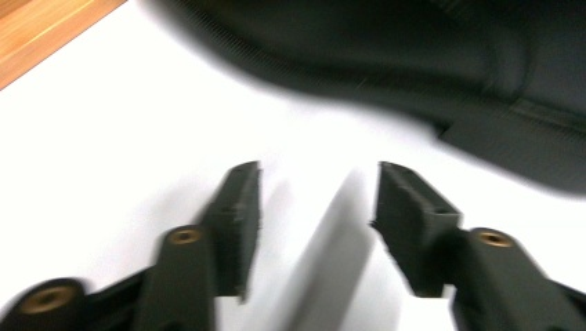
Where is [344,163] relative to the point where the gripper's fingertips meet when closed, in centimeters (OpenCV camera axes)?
(1.3, -0.8, 1.5)

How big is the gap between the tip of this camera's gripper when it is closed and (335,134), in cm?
3.1

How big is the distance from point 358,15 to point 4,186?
0.151m

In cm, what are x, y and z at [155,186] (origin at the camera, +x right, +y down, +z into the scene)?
(-5.4, 0.8, 11.6)

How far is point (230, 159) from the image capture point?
0.124 m

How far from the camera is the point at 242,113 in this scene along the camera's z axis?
0.134m

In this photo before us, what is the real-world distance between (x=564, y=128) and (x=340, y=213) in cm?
9.2

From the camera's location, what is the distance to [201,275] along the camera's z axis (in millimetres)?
54

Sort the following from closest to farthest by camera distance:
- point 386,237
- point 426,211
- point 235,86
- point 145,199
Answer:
point 426,211, point 386,237, point 145,199, point 235,86

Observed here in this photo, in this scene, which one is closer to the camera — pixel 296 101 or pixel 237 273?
pixel 237 273

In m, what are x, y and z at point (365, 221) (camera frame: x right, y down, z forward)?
(0.029, 0.022, 0.120)

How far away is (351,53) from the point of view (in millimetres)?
128

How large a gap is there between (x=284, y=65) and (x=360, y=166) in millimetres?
58

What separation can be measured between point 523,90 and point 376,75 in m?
0.054

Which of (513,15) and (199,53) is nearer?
(513,15)

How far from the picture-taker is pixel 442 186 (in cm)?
12.9

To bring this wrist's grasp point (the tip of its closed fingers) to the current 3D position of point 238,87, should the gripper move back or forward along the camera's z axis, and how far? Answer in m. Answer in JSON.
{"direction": "forward", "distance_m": 0.025}

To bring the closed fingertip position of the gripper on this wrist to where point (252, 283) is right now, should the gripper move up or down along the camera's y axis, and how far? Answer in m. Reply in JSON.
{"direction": "down", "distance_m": 0.034}

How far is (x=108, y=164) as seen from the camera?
118 mm

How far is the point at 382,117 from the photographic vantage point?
5.51 inches

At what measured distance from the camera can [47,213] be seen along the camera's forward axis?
0.356ft

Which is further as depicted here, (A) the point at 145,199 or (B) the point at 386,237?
(A) the point at 145,199

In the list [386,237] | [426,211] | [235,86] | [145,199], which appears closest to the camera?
[426,211]

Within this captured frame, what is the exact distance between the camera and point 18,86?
12.8 cm

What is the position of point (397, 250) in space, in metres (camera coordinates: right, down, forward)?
(0.029, 0.024, 0.085)

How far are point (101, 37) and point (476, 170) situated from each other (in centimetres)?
18.5

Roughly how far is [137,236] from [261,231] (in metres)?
0.045
